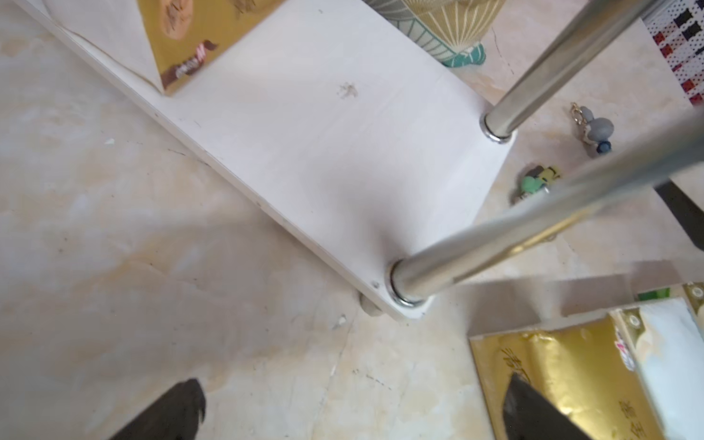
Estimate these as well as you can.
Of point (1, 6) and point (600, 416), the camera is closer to point (600, 416).
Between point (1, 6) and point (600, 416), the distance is 52.5 centimetres.
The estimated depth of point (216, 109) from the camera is 20.8 centimetres.
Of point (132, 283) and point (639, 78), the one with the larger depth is point (639, 78).
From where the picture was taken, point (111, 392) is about 19.2 centimetres away.
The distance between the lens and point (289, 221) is 19.5 centimetres.
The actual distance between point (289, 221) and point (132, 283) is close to 12.0 centimetres.
